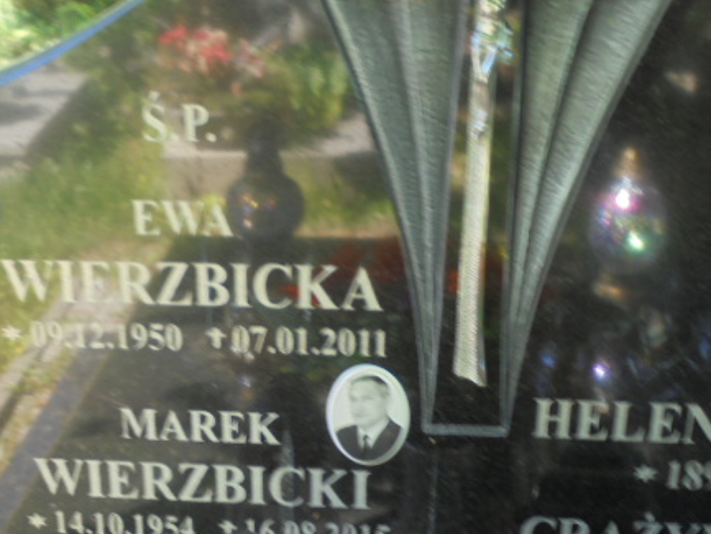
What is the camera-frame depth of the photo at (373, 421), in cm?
118.0
